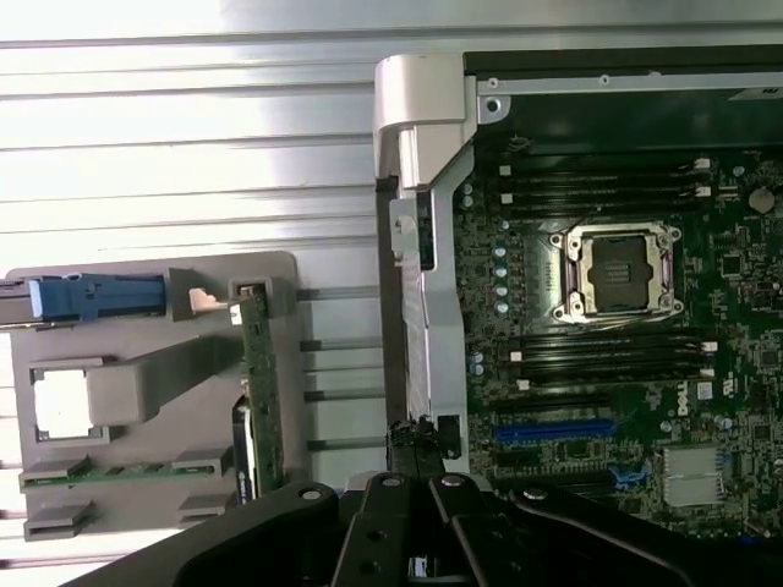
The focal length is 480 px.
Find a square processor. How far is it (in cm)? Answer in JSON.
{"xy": [61, 405], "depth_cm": 35.1}
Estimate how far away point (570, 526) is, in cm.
9.1
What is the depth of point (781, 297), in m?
0.371
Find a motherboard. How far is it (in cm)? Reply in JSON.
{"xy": [611, 368], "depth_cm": 36.6}
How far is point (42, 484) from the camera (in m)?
0.343
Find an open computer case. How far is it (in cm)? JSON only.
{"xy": [422, 245], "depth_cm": 22.6}
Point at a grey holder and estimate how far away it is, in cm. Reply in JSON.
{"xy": [147, 387], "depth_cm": 23.5}
